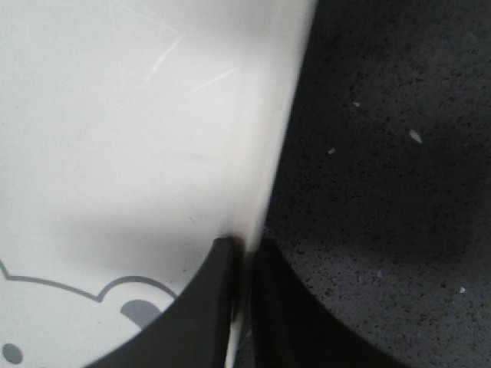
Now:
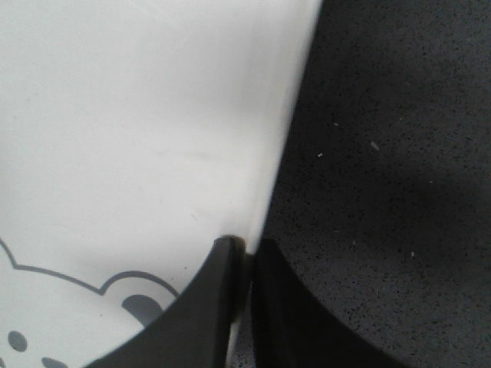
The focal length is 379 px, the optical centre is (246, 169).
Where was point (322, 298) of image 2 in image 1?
hidden
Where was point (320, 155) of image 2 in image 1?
[331, 151]
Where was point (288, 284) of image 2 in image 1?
on the gripper
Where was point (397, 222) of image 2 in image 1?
[443, 249]
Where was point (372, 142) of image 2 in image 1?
[412, 133]
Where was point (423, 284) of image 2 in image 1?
[474, 331]
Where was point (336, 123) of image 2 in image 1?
[357, 103]
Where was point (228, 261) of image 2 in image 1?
on the gripper
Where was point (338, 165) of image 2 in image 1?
[359, 166]
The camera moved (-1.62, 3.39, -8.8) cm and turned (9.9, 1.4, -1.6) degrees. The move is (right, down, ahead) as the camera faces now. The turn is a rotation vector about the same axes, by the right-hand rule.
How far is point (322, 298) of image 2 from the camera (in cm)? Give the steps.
Same point in image 1: hidden, so can't triangulate
Estimated depth ≈ 26.5 cm
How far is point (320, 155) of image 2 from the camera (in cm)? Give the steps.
Same point in image 1: (331, 151)
Lens distortion: small
With the camera's turn undone = (331, 151) rotated by (-9.9, -1.4, 1.6) degrees = (321, 219)
Parallax in y = 219 − 155 = 64 px
Pixels from centre = 219 − 169 = 50 px
Depth = (focal length × move down − pixels from centre × move ahead) ÷ parallax = (379 × 3.39 − 50 × (-8.8)) ÷ 64 = (1284.81 − (-440)) ÷ 64 = 1724.81 ÷ 64 = 27.0 cm
